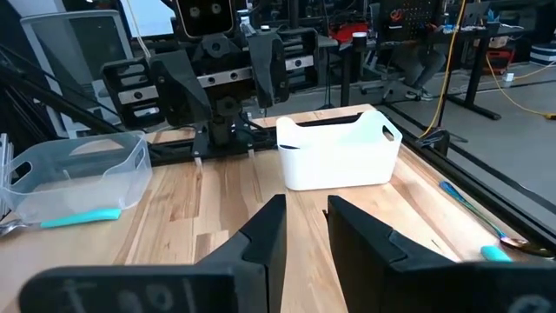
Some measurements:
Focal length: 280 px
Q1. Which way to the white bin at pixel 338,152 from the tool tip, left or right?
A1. right

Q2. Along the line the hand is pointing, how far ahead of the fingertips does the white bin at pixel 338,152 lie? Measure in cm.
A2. approx. 30.4 centimetres

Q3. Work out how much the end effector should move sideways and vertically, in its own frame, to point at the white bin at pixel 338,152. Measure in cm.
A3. right: 7.1 centimetres, down: 8.9 centimetres

